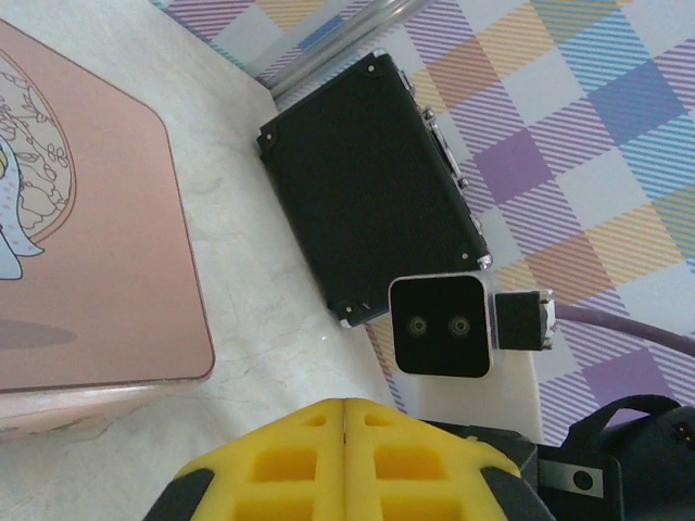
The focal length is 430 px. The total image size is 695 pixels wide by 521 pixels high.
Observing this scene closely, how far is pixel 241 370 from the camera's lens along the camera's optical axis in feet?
1.202

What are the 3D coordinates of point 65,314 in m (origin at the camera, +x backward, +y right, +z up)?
(-0.160, -0.105, -0.020)

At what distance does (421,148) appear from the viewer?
50.2 centimetres

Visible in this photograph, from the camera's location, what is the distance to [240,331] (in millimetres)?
388

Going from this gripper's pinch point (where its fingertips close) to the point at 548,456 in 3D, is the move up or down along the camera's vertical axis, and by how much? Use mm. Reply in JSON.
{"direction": "down", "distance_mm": 37}

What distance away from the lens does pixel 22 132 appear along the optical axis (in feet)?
0.589

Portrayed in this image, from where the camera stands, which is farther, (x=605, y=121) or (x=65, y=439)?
(x=605, y=121)

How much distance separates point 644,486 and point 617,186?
0.525 meters

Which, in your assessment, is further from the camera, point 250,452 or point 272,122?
point 272,122

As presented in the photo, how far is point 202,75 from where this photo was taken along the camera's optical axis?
1.809 ft

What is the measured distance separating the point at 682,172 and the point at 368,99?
0.432 metres

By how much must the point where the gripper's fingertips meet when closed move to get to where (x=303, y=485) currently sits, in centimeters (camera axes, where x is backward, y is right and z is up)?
(3.4, -0.6, 0.4)

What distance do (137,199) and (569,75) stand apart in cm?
64.4

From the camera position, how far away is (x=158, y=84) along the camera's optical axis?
450 mm

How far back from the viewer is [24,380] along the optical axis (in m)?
0.139

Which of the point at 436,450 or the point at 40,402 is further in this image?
the point at 40,402

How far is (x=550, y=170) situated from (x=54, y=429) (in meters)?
0.651

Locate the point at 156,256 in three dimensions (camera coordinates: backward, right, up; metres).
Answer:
(-0.214, -0.093, 0.003)

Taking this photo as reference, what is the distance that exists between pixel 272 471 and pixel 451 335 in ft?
0.385

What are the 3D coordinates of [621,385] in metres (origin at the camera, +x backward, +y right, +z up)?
(-0.578, 0.384, -0.170)

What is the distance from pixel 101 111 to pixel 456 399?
0.231 metres

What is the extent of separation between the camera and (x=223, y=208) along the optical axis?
454mm

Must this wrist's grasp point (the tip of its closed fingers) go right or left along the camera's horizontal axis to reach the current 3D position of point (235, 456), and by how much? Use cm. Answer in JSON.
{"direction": "left", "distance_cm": 1.7}

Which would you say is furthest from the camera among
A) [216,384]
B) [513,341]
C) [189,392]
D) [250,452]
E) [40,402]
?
[216,384]

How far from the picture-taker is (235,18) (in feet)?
2.065

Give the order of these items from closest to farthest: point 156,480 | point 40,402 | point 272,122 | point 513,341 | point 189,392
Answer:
1. point 40,402
2. point 513,341
3. point 156,480
4. point 189,392
5. point 272,122

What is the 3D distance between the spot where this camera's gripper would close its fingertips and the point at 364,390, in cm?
48.2
